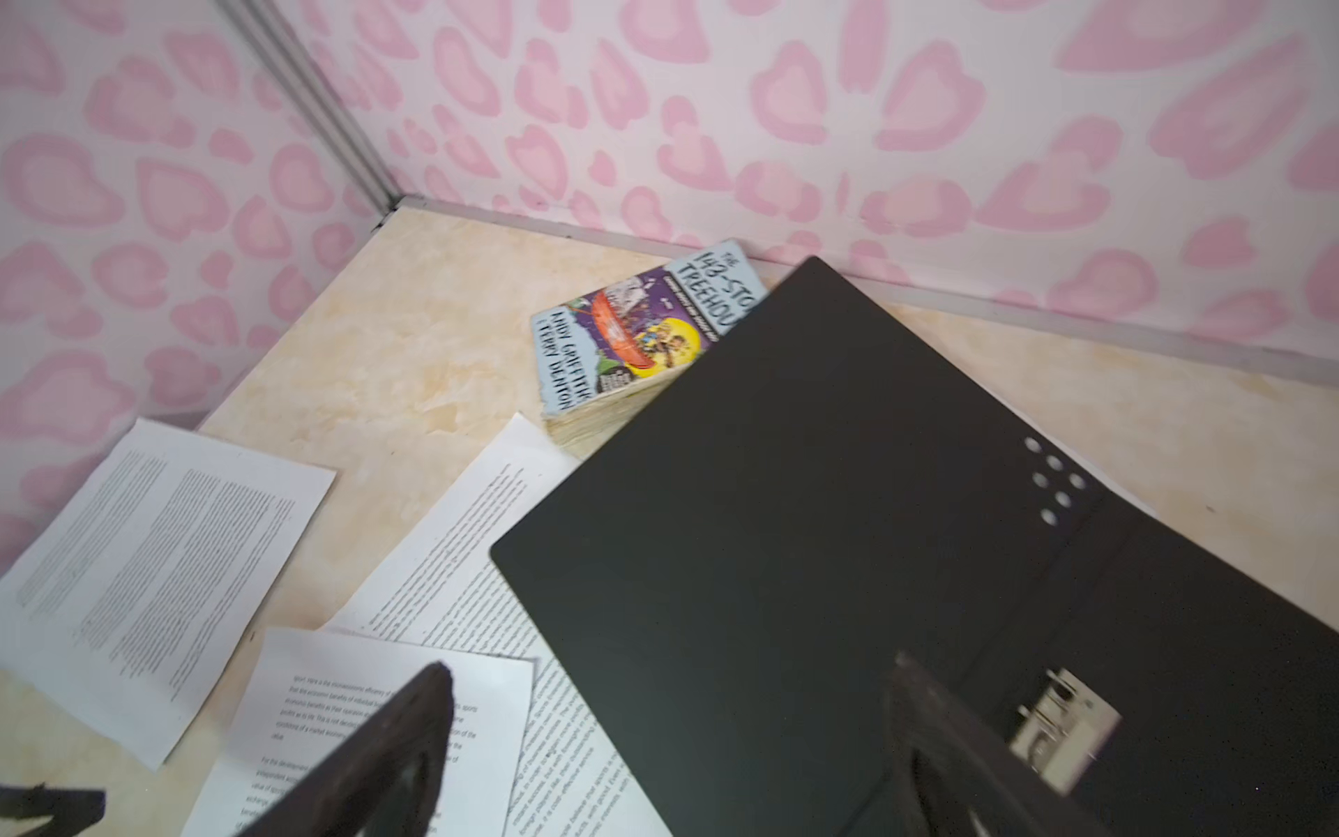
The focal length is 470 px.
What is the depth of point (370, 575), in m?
0.355
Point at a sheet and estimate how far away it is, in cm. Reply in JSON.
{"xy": [132, 594], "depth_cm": 39.2}
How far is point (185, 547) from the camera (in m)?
0.405
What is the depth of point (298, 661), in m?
0.328
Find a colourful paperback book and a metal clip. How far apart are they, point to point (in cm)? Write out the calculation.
Colourful paperback book: pixel (616, 341), depth: about 38.2 cm
Metal clip: pixel (1071, 722), depth: about 23.3 cm
Difference across the image: about 31.5 cm
Depth difference = 38.2 - 23.3 = 14.9 cm
Distance = sqrt(difference across the image^2 + depth difference^2) = sqrt(31.5^2 + 14.9^2) = 34.8 cm
